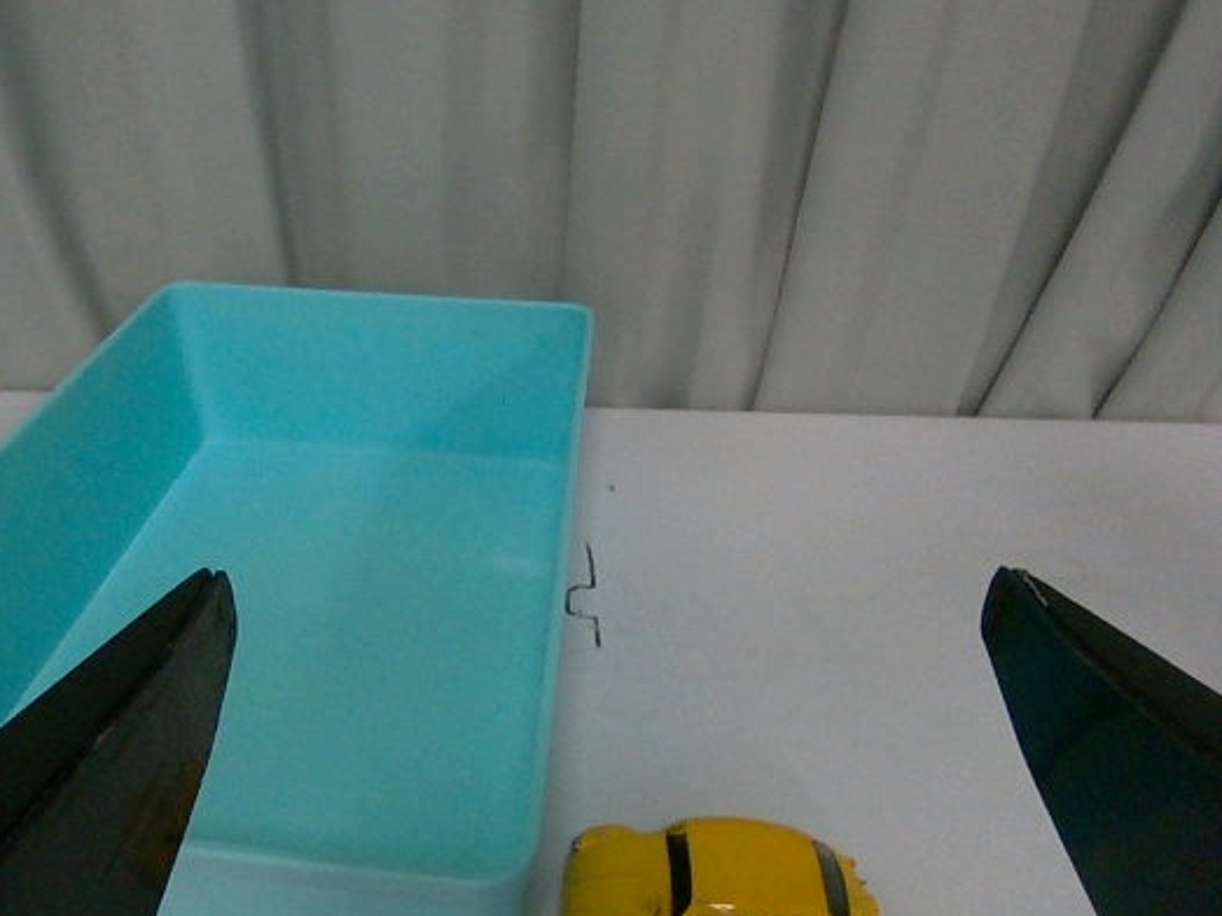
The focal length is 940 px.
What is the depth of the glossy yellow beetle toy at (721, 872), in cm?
31.9
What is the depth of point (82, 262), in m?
0.563
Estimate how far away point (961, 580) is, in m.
0.476
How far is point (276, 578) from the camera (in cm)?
46.5
